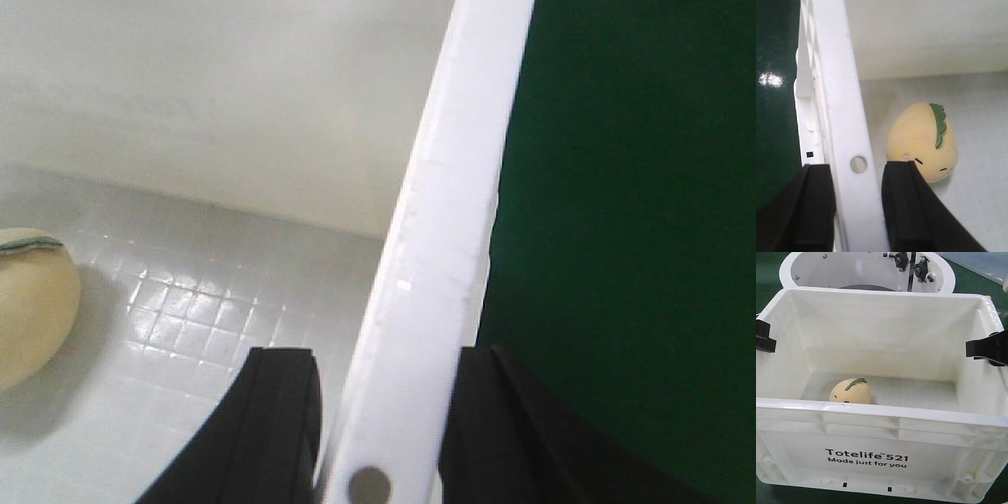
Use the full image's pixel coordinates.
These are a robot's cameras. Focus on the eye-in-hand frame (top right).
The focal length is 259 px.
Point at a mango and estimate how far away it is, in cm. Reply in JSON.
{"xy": [922, 141], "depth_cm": 26.1}
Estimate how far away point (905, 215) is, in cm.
7.5
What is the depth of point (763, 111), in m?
0.341
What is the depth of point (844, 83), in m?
0.104
